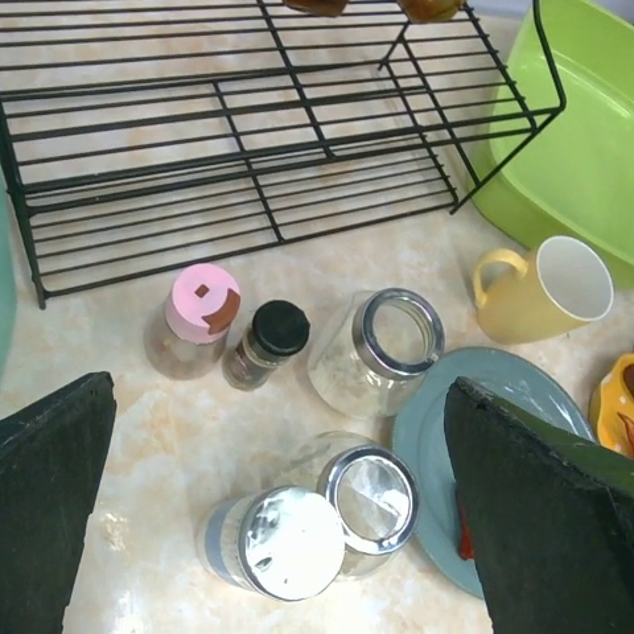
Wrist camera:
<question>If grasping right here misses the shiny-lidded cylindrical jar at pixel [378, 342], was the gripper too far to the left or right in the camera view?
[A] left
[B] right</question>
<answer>[A]</answer>
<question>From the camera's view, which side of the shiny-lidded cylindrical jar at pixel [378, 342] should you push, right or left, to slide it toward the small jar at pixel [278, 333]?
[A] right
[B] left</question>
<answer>[A]</answer>
